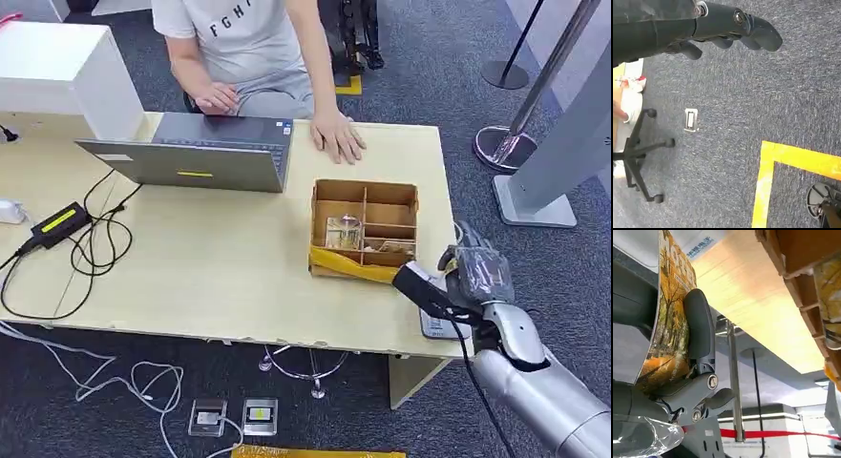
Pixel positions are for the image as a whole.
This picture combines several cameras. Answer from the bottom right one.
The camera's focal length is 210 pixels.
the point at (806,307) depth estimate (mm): 141
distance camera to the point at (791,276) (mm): 133
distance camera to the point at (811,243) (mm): 131
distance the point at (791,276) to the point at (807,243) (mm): 21
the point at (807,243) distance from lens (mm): 132
